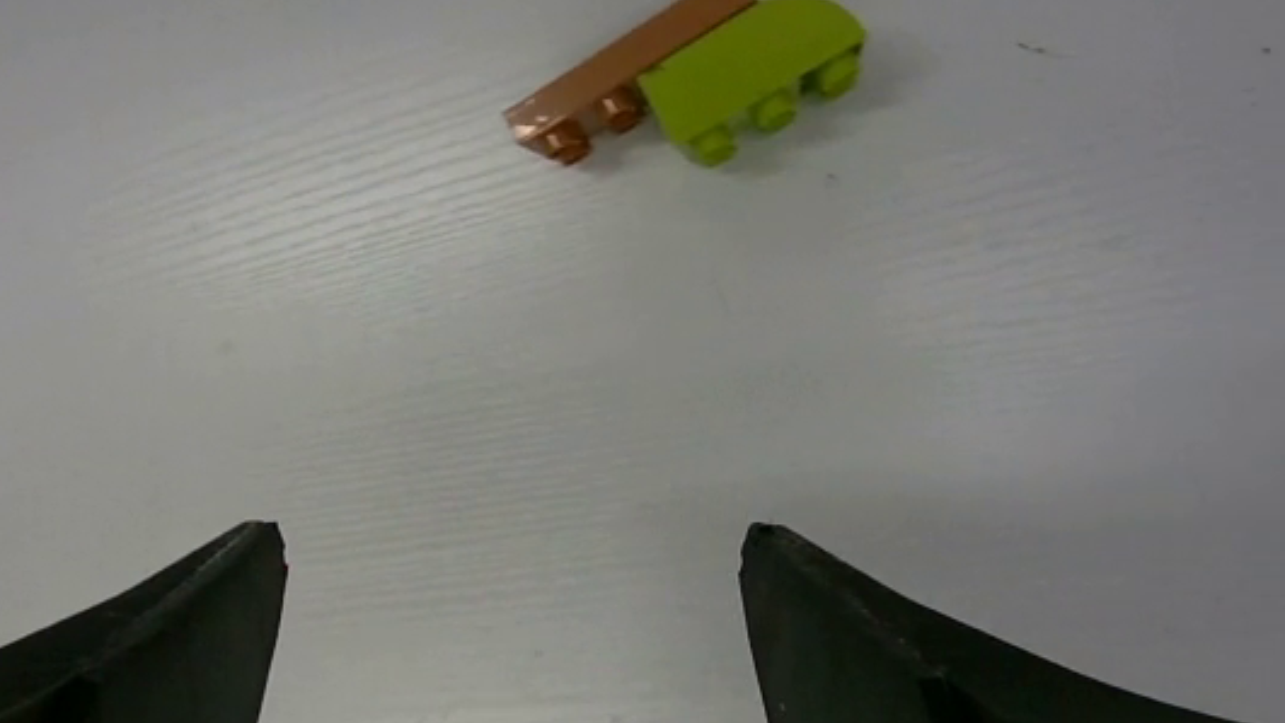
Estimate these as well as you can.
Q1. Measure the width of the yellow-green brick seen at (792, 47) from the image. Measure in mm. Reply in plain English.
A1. From the image, the width of the yellow-green brick seen at (792, 47) is estimated at 27 millimeters.

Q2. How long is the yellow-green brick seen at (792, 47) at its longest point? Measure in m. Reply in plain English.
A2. A ruler laid along the yellow-green brick seen at (792, 47) would read about 0.046 meters.

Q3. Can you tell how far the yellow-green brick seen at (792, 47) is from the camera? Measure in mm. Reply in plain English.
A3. In this image, the depth of the yellow-green brick seen at (792, 47) is roughly 209 millimeters.

